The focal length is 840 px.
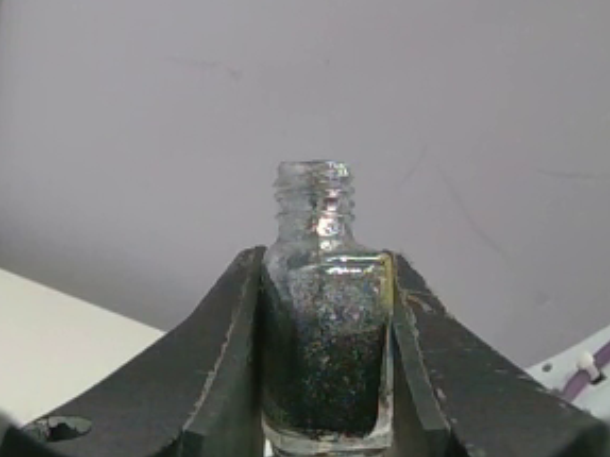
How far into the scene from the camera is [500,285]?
2.872 ft

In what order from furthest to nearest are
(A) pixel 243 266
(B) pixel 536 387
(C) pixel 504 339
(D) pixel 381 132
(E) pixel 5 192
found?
(E) pixel 5 192, (C) pixel 504 339, (D) pixel 381 132, (A) pixel 243 266, (B) pixel 536 387

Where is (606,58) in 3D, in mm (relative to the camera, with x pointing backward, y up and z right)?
(-746, 156, 277)

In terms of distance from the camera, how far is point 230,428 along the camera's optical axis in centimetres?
9.6

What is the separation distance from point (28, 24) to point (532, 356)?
643 millimetres

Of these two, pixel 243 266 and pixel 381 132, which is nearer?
pixel 243 266

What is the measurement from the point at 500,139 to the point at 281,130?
0.222m

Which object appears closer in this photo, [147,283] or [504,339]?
[504,339]

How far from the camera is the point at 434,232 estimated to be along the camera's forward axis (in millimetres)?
867

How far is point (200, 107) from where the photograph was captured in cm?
87.0

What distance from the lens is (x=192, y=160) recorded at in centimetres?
90.0

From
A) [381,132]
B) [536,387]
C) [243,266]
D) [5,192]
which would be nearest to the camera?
[536,387]

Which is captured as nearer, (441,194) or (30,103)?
(441,194)

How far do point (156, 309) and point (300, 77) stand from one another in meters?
0.340

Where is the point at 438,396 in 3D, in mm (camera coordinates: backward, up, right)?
(-86, -17, 14)

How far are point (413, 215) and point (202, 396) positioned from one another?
2.584 ft

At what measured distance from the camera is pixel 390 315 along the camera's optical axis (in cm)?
12.3

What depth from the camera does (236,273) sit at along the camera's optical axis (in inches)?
5.37

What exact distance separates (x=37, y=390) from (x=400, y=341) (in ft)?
2.477

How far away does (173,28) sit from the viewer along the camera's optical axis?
0.841m

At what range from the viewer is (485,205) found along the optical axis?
0.840m

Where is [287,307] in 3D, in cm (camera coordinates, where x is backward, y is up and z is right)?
(-12.8, -1.2, -0.2)

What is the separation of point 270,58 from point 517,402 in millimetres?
771
